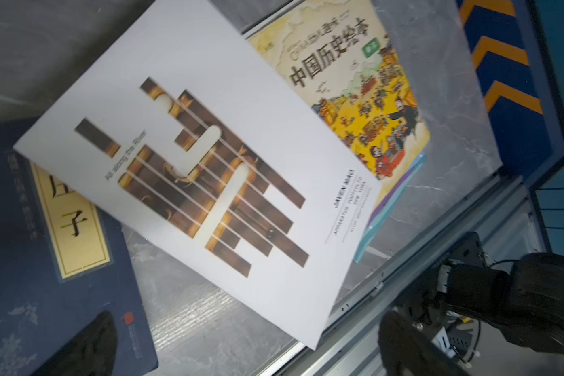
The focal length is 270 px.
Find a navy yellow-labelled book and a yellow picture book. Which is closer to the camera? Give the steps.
Navy yellow-labelled book: pixel (34, 265), depth ≈ 17.8 cm
Yellow picture book: pixel (328, 46), depth ≈ 32.7 cm
Comparison: 17.8 < 32.7
Closer: navy yellow-labelled book
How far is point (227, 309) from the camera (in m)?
0.246
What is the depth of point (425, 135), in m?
0.374
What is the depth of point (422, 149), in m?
0.395
